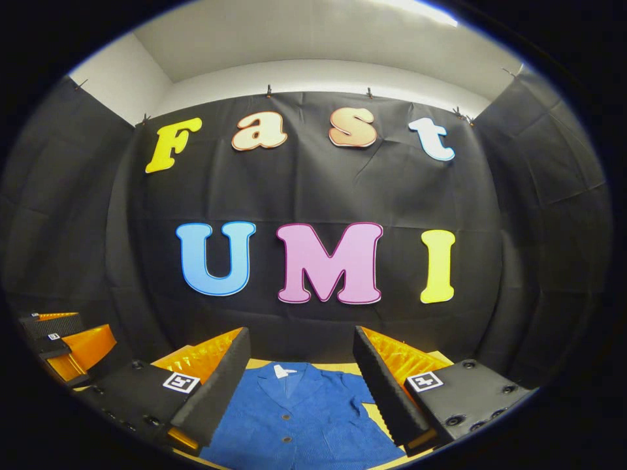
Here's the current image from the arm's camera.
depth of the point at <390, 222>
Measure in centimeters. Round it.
73 centimeters from the camera.
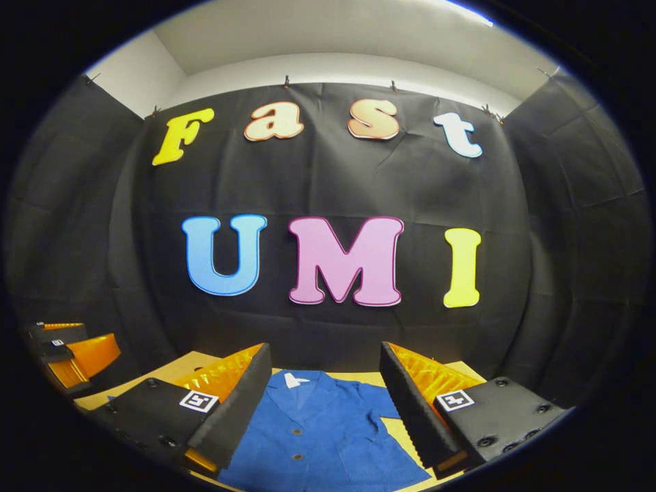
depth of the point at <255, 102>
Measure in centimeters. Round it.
79 centimeters from the camera.
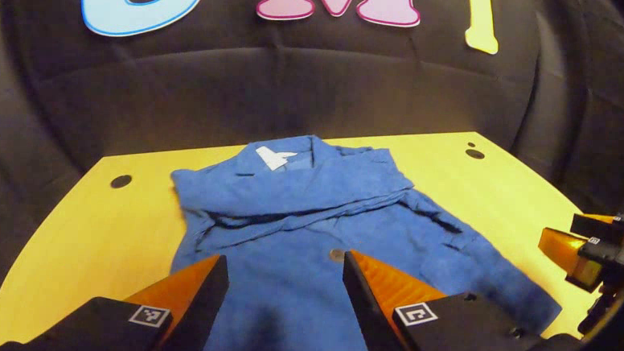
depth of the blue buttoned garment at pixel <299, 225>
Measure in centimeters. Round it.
32 centimeters from the camera.
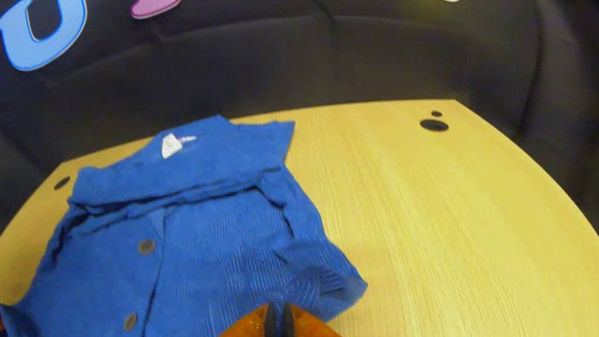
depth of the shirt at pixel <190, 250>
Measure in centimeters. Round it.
25 centimeters from the camera.
